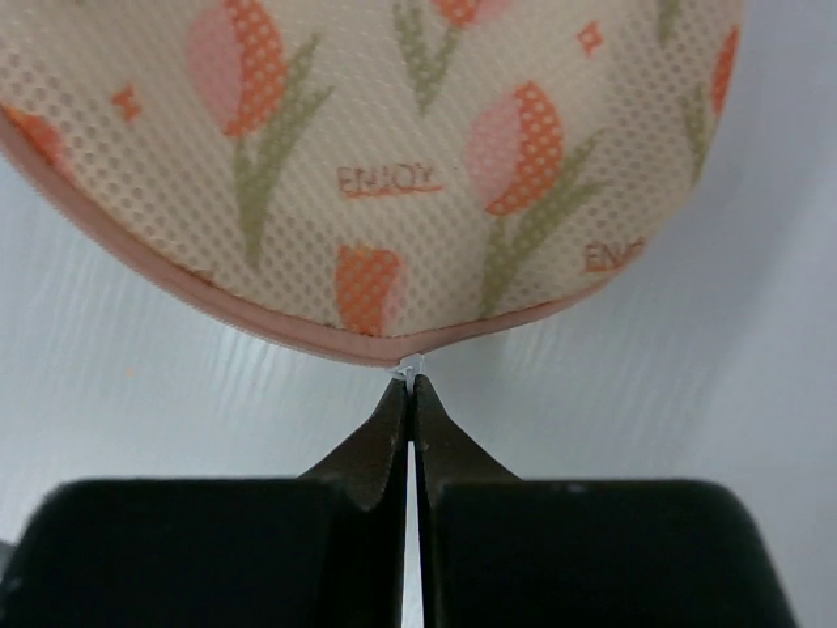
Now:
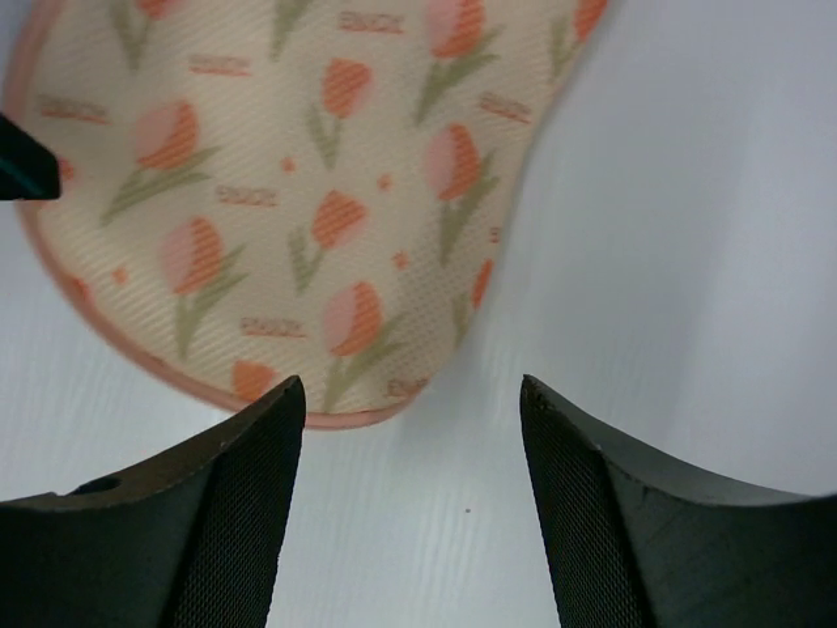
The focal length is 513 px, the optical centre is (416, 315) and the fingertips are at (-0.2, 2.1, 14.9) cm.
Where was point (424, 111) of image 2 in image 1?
out of view
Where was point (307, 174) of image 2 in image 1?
out of view
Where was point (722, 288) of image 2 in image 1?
out of view
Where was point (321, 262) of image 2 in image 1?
[454, 53]
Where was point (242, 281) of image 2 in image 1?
[327, 103]
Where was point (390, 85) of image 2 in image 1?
out of view
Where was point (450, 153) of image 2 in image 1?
out of view
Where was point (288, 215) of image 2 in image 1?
out of view
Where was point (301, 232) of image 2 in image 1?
[414, 1]
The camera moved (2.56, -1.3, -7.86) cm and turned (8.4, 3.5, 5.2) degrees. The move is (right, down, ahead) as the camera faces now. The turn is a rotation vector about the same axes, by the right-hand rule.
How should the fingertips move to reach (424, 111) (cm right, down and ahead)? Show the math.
Match in image 1: out of view, so can't triangulate
Depth ≈ 19.9 cm
Right of the camera = (x - centre x) * depth / focal length = (424 - 416) * 19.9 / 513 = 0.3 cm
Down from the camera = (y - centre y) * depth / focal length = (111 - 315) * 19.9 / 513 = -7.9 cm
Offset = (right, down, depth) - fingertips = (0.3, -7.9, 19.9) - (-0.2, 2.1, 14.9) = (0.5, -10.0, 5.0) cm
Between the fingers? no
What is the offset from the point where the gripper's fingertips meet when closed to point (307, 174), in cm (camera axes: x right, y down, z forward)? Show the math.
Match in image 1: out of view, so can't triangulate
Depth ≈ 19.5 cm
Right of the camera = (x - centre x) * depth / focal length = (307 - 416) * 19.5 / 513 = -4.1 cm
Down from the camera = (y - centre y) * depth / focal length = (174 - 315) * 19.5 / 513 = -5.4 cm
Offset = (right, down, depth) - fingertips = (-4.1, -5.4, 19.5) - (-0.2, 2.1, 14.9) = (-3.9, -7.5, 4.6) cm
Between the fingers? no
